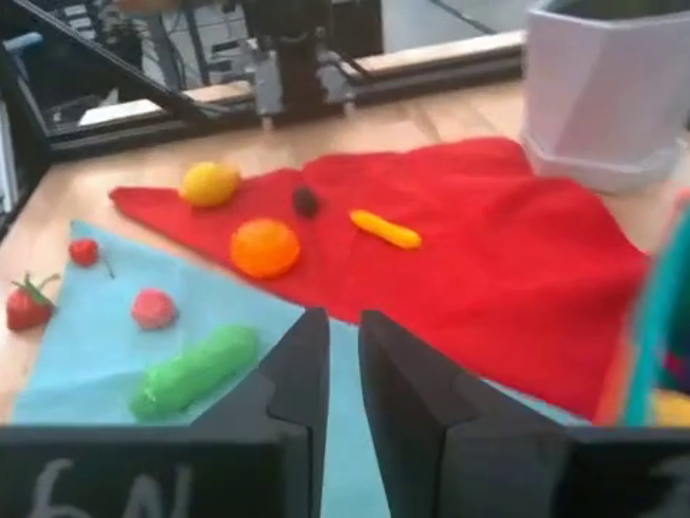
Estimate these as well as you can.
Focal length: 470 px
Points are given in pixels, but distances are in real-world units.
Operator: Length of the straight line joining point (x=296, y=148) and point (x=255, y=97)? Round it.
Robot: 14 cm.
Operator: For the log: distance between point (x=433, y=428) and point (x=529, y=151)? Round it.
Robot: 44 cm.
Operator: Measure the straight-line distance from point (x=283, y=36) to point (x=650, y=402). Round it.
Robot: 53 cm.
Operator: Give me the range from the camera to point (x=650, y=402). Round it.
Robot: 16 cm.
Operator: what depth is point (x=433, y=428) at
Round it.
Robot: 7 cm.
